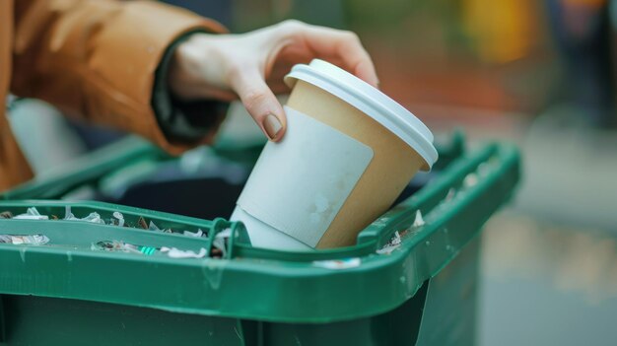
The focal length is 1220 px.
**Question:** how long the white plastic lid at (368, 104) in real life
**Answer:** 89 millimeters

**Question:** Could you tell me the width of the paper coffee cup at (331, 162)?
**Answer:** 75 millimeters

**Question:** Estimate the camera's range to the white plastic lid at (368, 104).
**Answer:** 650 millimeters

